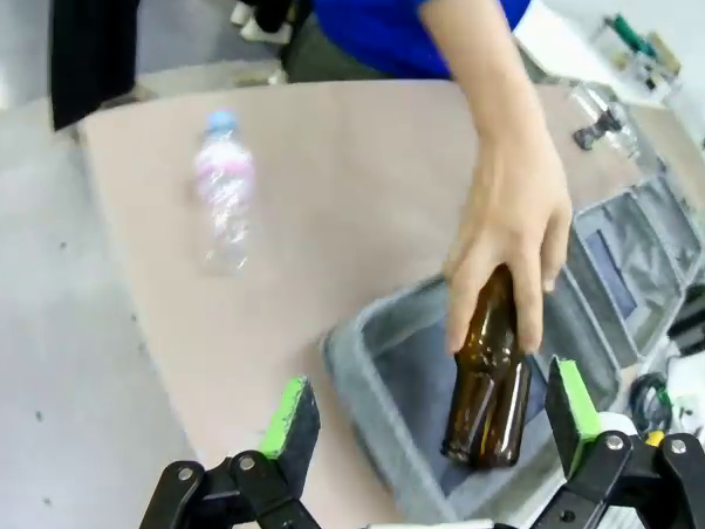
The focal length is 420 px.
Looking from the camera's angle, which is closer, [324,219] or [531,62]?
[324,219]

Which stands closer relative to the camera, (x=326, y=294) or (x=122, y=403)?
(x=326, y=294)

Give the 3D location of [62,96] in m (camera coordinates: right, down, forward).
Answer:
(-0.881, -0.511, 1.007)

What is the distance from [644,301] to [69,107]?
5.214ft

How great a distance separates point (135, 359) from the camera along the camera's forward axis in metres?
1.053

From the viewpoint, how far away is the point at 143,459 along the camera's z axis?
949mm

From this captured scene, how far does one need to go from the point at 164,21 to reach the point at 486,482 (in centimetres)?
219.2

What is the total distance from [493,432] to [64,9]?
1.224 m

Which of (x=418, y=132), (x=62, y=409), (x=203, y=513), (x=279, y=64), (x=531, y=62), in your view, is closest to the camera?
(x=203, y=513)

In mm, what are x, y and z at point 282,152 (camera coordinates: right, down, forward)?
(-78, -125, 462)

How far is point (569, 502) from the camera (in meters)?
0.067

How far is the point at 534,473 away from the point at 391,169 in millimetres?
391

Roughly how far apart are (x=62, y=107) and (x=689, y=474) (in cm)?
149.2

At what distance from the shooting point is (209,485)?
0.091 meters

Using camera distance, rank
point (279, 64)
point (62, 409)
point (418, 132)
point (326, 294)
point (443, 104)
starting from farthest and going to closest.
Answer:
1. point (279, 64)
2. point (62, 409)
3. point (443, 104)
4. point (418, 132)
5. point (326, 294)

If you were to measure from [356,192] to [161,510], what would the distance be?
0.430m

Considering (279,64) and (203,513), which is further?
(279,64)

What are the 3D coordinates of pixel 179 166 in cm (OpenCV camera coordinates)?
(-17.5, -9.9, 40.0)

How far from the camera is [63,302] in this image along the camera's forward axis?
102.3 cm

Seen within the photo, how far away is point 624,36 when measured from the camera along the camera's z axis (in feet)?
4.866

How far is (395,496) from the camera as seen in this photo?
31.3 cm

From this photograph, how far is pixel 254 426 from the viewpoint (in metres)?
0.324

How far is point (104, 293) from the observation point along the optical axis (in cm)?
109.1
